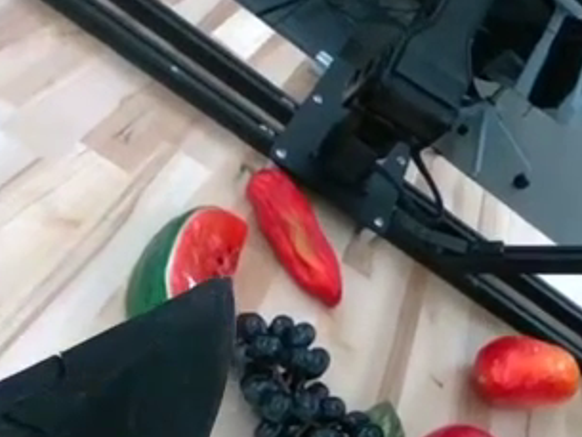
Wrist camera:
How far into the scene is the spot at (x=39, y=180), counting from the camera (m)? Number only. 0.445
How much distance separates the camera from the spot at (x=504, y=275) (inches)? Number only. 24.4
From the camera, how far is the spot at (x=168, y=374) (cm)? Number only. 8.6
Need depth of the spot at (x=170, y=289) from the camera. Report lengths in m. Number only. 0.397
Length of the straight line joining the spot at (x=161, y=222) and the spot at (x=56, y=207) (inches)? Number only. 2.7
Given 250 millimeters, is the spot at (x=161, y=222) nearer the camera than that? No.
